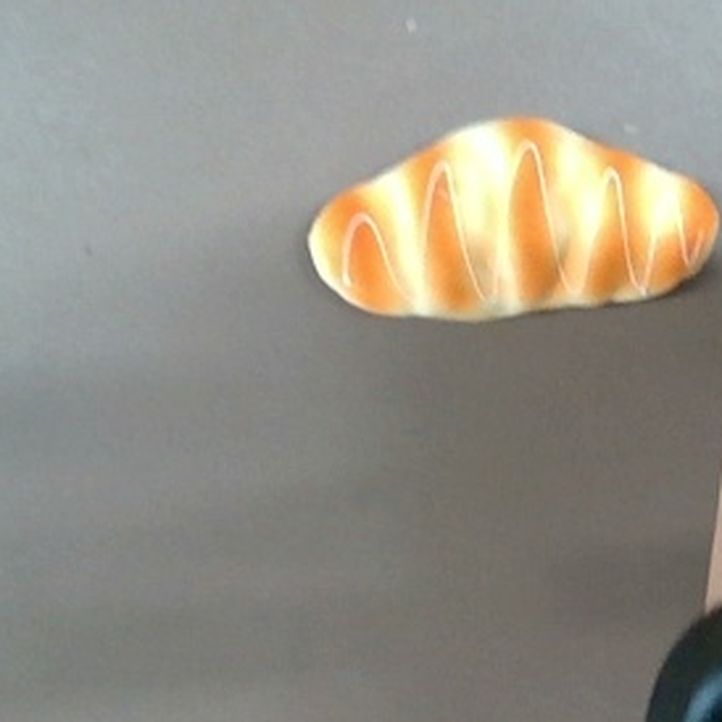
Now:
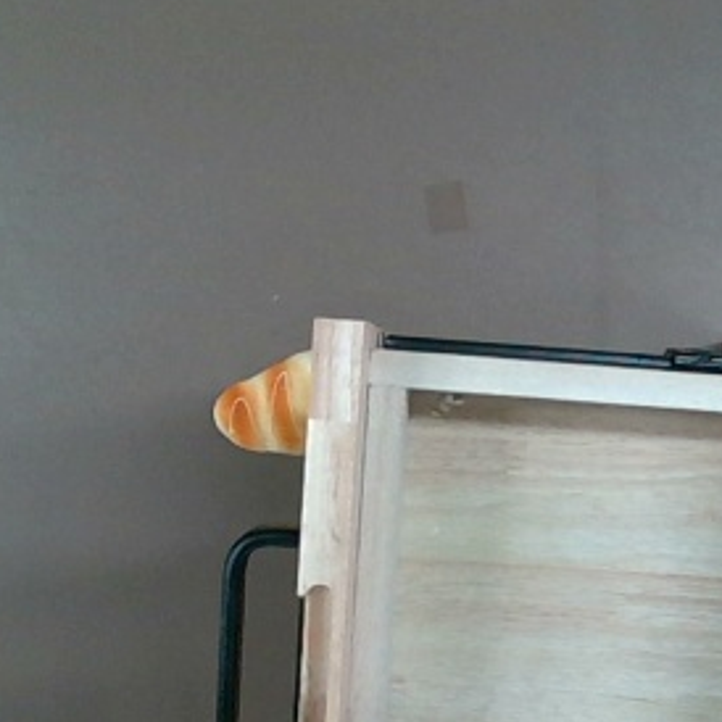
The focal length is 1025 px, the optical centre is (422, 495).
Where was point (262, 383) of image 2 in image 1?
[402, 187]
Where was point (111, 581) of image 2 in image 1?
[138, 544]
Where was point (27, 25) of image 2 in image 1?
out of view
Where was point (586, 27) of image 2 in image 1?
out of view
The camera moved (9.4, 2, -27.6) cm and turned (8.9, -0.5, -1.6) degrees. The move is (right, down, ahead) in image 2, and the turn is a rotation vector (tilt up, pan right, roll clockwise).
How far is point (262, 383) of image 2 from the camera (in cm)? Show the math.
Match in image 1: (402, 187)
Lens distortion: small
Without the rotation = (402, 187) rotated by (-8.9, 0.5, 1.6) degrees = (418, 354)
Disparity in x = 418 - 262 = 156 px
Pixels from centre = 418 - 422 = -4 px
Depth = (focal length * move right - pixels from centre * move ahead) / disparity = (1025 * 9.4 - (-4) * (-27.6)) / 156 = (9635 - 110.4) / 156 = 9524.6 / 156 = 61.1 cm
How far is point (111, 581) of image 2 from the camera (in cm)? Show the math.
Match in image 1: (138, 544)
Lens distortion: small
Without the rotation = (138, 544) rotated by (-8.9, 0.5, 1.6) degrees = (139, 698)
Disparity in y = 698 - 581 = 117 px
Pixels from centre = 698 - 495 = 203 px
Depth = (focal length * move down - pixels from centre * move ahead) / disparity = (1025 * 2 - 203 * (-27.6)) / 117 = (2050 - (-5602.8)) / 117 = 7652.8 / 117 = 65.4 cm
